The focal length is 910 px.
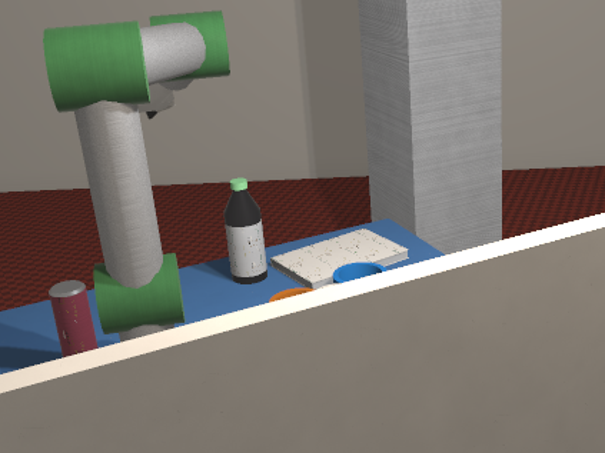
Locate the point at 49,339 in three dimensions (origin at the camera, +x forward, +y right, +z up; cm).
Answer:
(155.5, -41.6, -18.7)

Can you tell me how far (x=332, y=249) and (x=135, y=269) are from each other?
1.964 ft

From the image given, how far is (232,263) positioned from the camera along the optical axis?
168.5cm

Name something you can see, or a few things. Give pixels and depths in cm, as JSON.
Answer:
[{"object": "can", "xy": [73, 317], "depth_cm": 140.9}, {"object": "bottle", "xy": [245, 236], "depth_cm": 165.0}, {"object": "book", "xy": [335, 253], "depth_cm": 173.7}]

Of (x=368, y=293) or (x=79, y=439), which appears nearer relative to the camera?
(x=79, y=439)

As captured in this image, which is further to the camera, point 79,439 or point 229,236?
point 229,236

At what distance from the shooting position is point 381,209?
8.999 feet

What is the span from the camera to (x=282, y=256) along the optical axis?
1.747 m

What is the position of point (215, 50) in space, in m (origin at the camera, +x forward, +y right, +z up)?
(1.391, -0.129, 0.263)

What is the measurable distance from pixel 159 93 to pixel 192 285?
38.3 cm

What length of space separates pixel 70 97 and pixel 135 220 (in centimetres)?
18.0

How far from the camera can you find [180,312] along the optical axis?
1.256 metres

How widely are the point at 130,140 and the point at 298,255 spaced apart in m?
0.643

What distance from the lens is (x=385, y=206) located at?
2.710 m

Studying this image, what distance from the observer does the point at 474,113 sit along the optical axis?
2.512 meters

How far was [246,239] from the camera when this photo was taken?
1.653 meters

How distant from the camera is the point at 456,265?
571 millimetres
